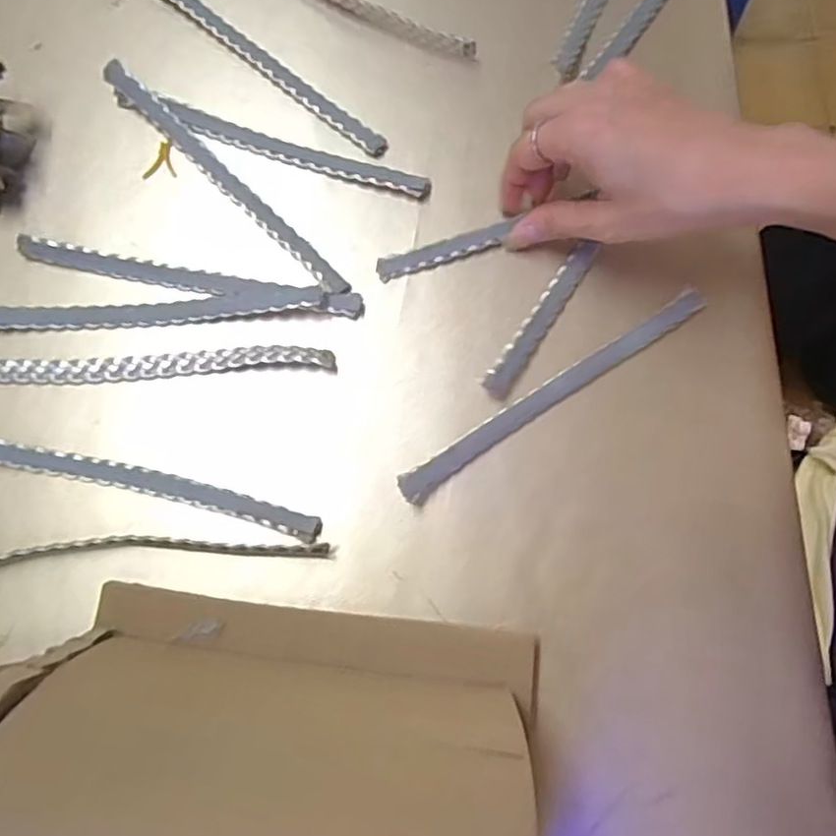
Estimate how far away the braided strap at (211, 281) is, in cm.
35.5
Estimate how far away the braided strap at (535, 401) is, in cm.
34.1
